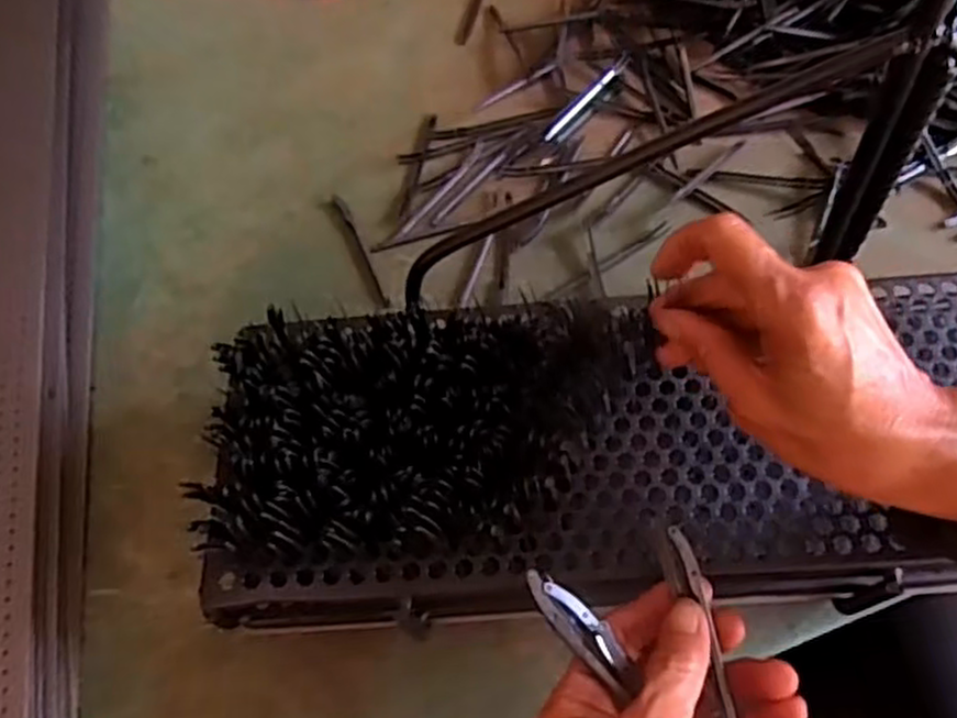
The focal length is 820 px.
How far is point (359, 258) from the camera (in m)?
0.550
